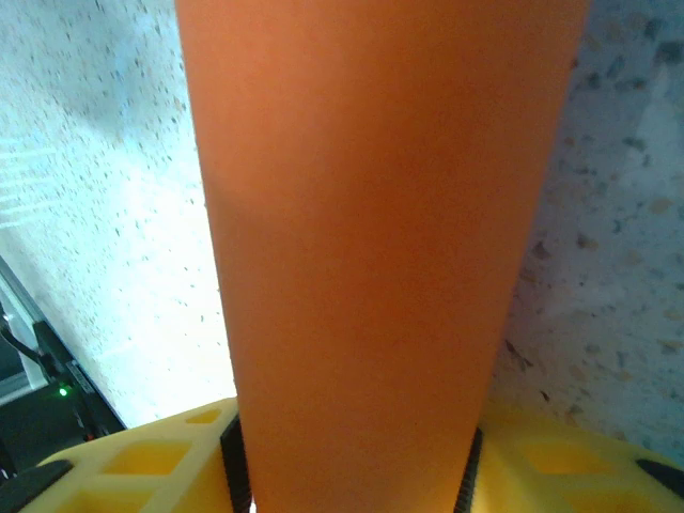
Pixel column 325, row 260 is at a depth of 0.053 m.
Pixel column 433, row 119 is at a depth of 0.044 m.
Pixel column 445, row 486 is at a depth of 0.073 m.
